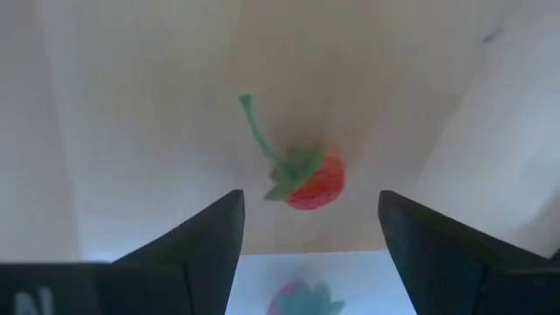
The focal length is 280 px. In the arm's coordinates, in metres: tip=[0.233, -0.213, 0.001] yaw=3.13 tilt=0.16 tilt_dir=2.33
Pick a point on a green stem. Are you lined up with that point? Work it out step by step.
Green stem: pixel (260, 137)
Going straight down, the gripper lands at: (301, 187)
Offset right in the image ≈ -0.016 m
Offset up in the image ≈ 0.022 m
Image right, in the arm's axes = (cos(yaw), sin(yaw)) = (cos(3.13), sin(3.13)) = (-1.000, 0.012)
Image up, in the arm's axes = (-sin(yaw), cos(yaw)) = (-0.012, -1.000)
Move = offset right · image right + offset up · image up = -0.016 · (-1.000, 0.012) + 0.022 · (-0.012, -1.000) = (0.016, -0.022) m
Target = tip + move = (0.233, -0.213) + (0.016, -0.022) = (0.249, -0.235) m
Distance to move = √(0.016² + (-0.022)²) = 0.027 m
Lined up (within 0.02 m)? 0.027 ≥ 0.02, so no
